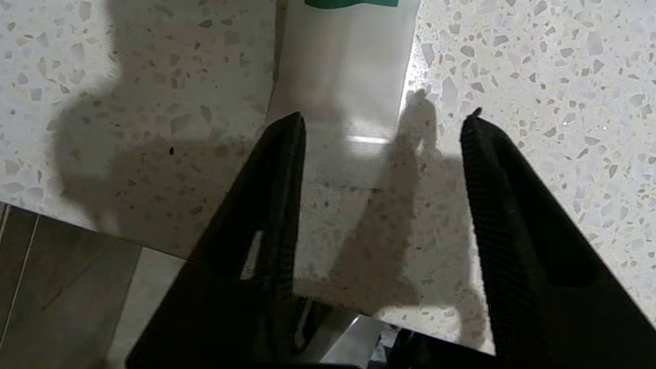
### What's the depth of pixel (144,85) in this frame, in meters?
Somewhere near 0.154m.

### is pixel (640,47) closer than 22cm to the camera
Yep

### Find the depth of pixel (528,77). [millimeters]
Roughly 157mm.

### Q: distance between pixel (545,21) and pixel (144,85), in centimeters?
About 12.8cm, straight-line.

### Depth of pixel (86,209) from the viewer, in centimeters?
It's roughly 16.3cm from the lens.

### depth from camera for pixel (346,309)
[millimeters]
That's 178mm.

